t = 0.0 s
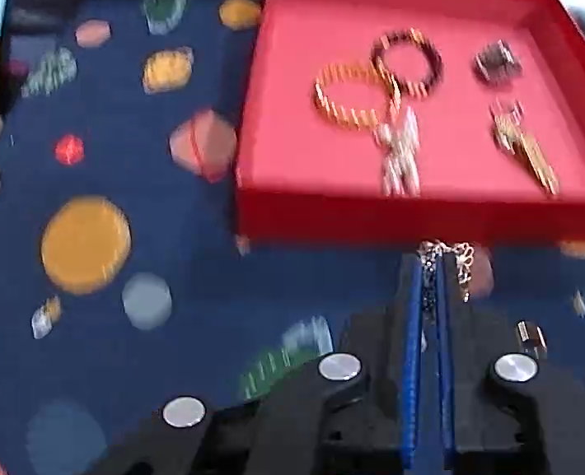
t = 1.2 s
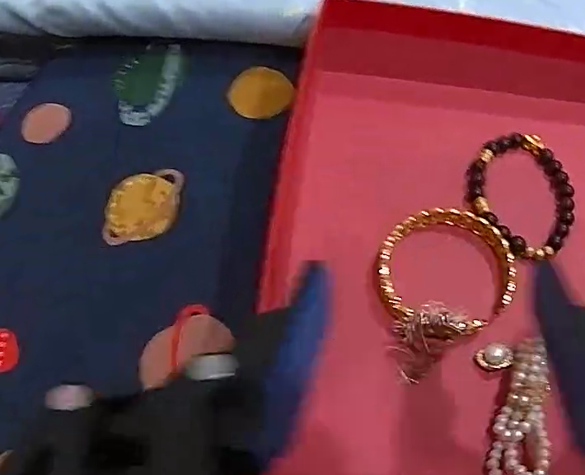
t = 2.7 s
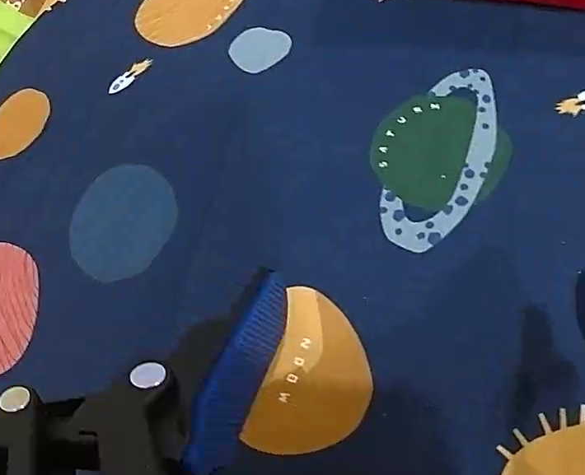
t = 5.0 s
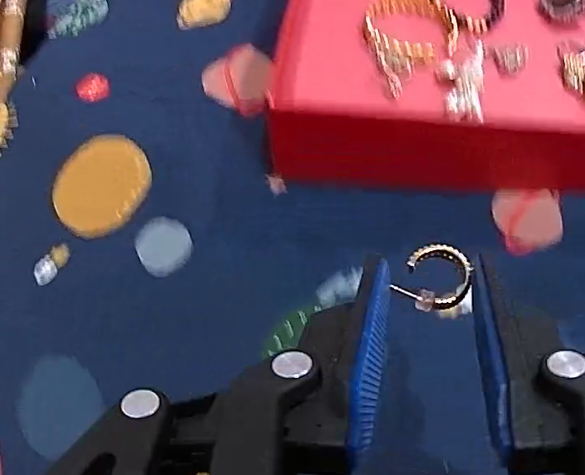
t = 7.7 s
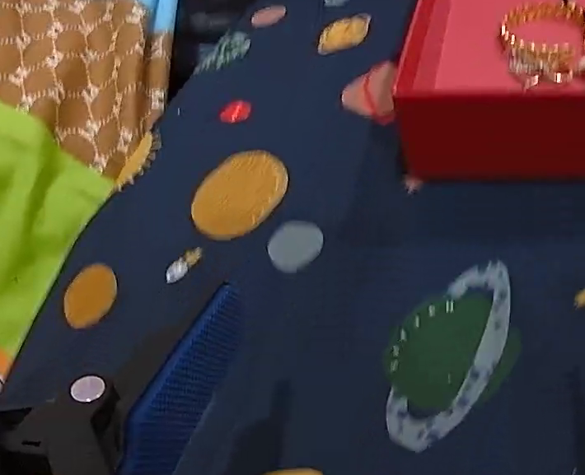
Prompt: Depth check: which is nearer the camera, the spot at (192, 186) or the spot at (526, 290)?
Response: The spot at (526, 290) is closest.

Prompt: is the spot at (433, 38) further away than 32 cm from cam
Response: No.

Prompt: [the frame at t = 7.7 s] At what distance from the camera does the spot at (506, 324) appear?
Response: Its depth is about 16.7 cm.

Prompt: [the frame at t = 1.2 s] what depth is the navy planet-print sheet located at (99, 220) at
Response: 22.2 cm or so.

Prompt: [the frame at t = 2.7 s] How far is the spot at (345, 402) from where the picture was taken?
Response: That's 13.3 cm.

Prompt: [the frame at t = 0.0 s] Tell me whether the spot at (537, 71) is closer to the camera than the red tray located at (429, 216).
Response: No.

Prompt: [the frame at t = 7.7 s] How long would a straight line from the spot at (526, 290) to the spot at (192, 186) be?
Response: Approximately 17.6 cm.

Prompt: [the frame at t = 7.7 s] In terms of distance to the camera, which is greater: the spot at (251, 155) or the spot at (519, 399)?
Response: Looks like the spot at (251, 155).

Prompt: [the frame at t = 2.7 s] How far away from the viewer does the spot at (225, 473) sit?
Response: 12.8 cm.

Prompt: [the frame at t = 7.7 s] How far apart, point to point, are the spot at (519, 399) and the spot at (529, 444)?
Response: It's about 1.7 cm.

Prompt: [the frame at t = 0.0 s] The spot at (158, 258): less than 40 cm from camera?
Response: Yes.

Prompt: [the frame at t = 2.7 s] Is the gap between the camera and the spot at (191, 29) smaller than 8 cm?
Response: No.

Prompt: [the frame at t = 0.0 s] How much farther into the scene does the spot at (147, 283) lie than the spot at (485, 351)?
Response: About 16.4 cm further away.

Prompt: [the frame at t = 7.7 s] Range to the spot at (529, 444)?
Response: It's about 14.0 cm away.

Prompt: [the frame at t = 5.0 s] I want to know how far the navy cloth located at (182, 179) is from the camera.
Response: Roughly 23.5 cm from the viewpoint.

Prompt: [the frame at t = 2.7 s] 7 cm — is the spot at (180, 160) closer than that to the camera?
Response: No.

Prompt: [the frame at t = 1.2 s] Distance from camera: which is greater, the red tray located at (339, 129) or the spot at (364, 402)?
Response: The red tray located at (339, 129), I'd say.

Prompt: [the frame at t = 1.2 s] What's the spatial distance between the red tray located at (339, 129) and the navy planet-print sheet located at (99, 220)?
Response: Roughly 12.4 cm.

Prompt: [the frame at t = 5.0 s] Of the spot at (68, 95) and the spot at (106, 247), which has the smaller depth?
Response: The spot at (106, 247), by the look of it.

